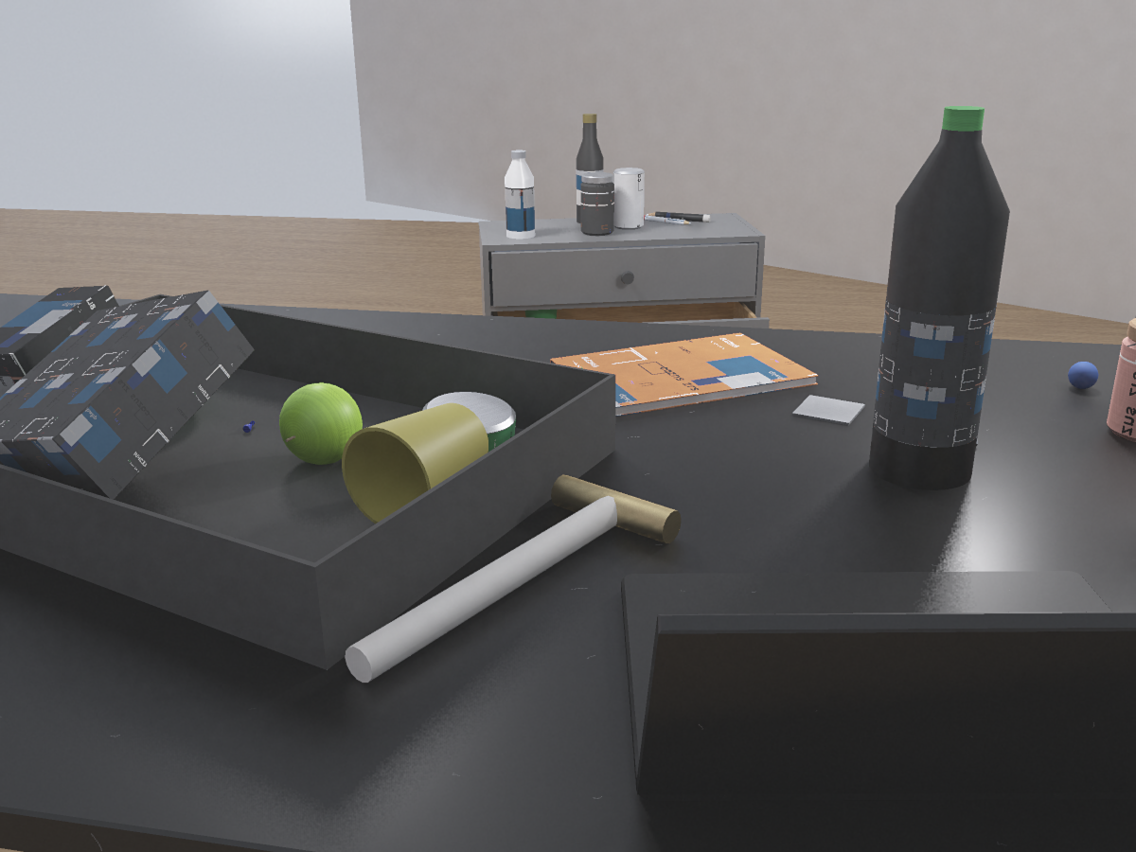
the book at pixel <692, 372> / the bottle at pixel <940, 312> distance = 14 in
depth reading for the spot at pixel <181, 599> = 29 in
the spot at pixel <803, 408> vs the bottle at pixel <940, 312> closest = the bottle at pixel <940, 312>
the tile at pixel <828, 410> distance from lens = 43 in
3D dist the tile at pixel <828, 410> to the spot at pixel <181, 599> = 25 in
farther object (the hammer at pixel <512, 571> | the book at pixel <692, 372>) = the book
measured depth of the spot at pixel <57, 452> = 31 in
